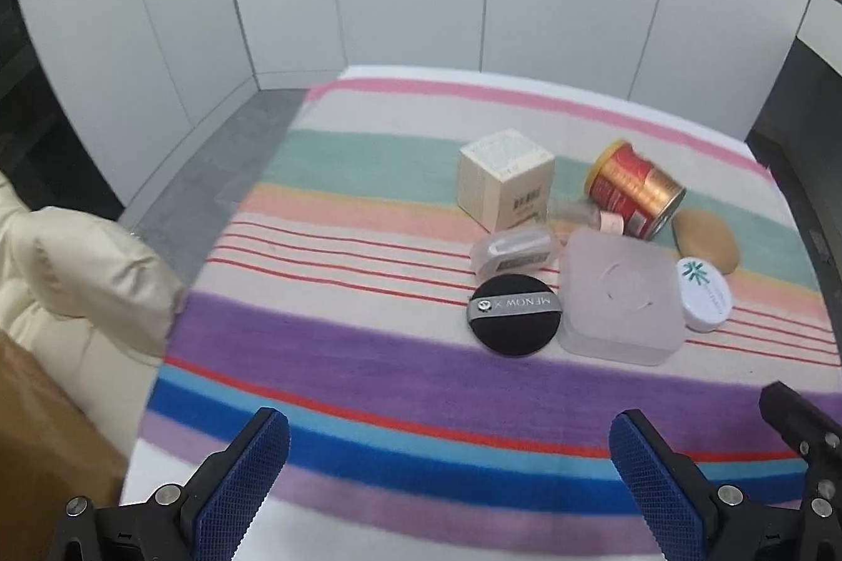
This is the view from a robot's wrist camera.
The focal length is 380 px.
Q: Does the black round powder puff at 512,313 have a width larger than 2 cm? (yes/no)
A: yes
Q: How far into the scene is the black round powder puff at 512,313, counting from the camera?
A: 22 cm
Q: What's the camera depth reading for the red can at 626,186?
A: 24 cm
Q: I'd like to know the distance between the black round powder puff at 512,313 and the striped cloth at 328,299.
A: 12 cm
